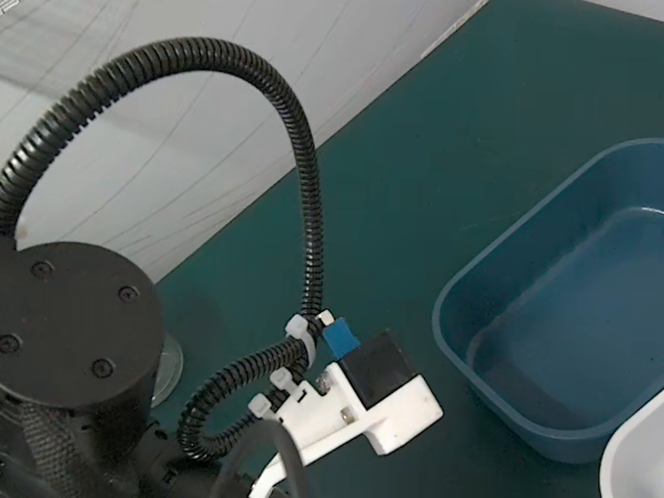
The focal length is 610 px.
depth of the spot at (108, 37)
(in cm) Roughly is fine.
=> 63
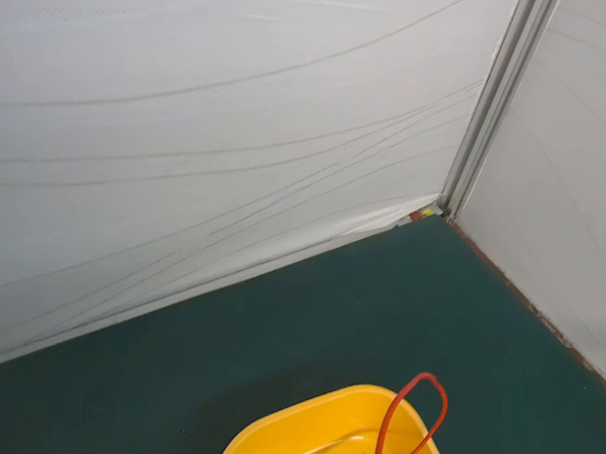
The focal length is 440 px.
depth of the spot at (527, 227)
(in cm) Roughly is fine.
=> 57
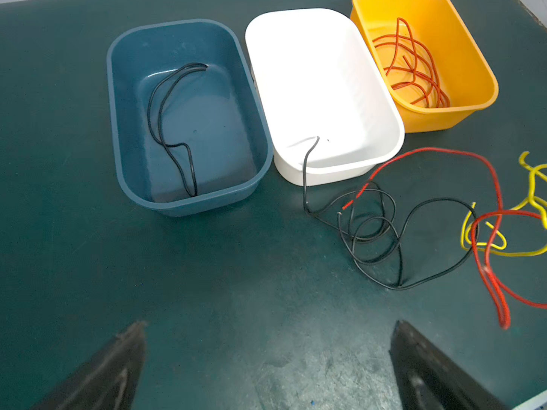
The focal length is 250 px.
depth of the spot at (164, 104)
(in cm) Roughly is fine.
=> 35
